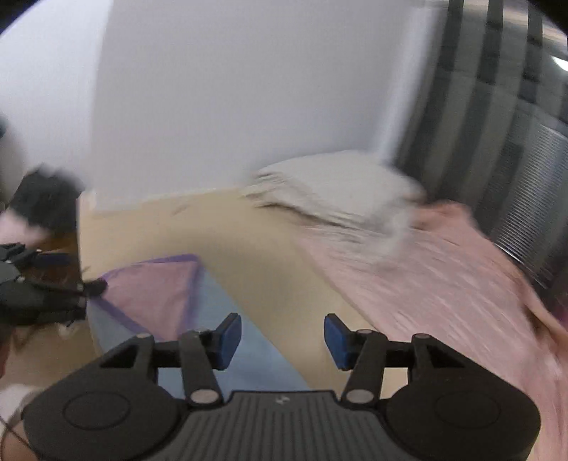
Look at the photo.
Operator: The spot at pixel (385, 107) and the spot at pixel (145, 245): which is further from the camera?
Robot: the spot at pixel (385, 107)
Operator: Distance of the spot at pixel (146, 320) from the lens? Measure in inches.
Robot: ~9.9 inches
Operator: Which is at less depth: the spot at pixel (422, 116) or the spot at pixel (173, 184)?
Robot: the spot at pixel (173, 184)
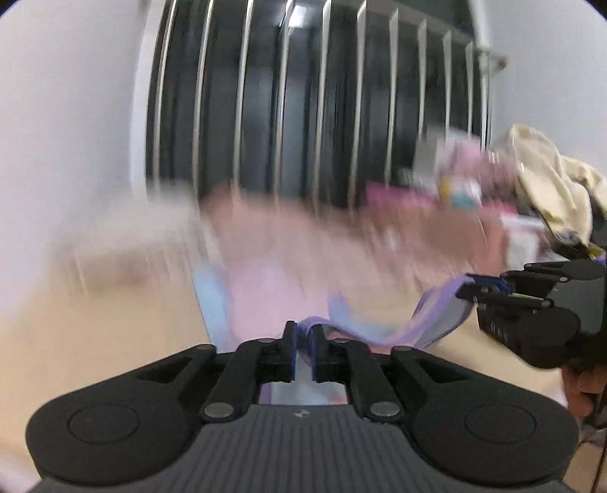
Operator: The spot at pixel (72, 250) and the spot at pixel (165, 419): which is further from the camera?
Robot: the spot at pixel (72, 250)
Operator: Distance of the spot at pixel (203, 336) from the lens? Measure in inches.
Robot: ~12.2 inches
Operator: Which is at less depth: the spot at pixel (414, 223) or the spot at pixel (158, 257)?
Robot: the spot at pixel (158, 257)
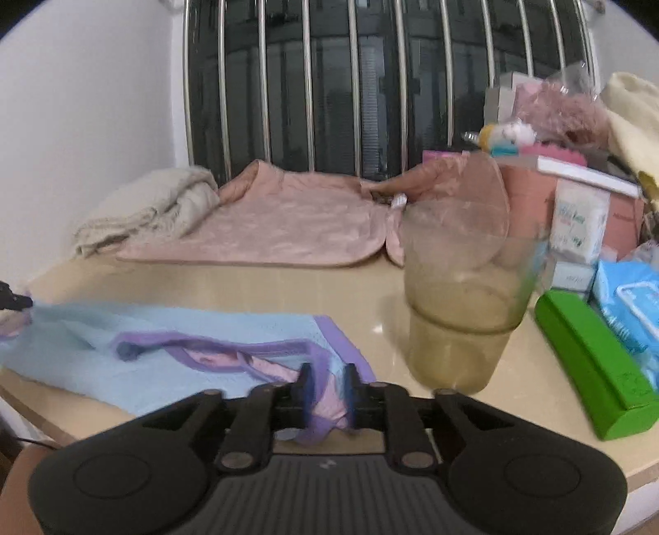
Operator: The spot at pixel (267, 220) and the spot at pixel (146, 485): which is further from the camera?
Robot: the spot at pixel (267, 220)
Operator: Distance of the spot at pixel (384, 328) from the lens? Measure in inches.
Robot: ~9.8 inches
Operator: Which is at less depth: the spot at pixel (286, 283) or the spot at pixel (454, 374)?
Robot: the spot at pixel (454, 374)
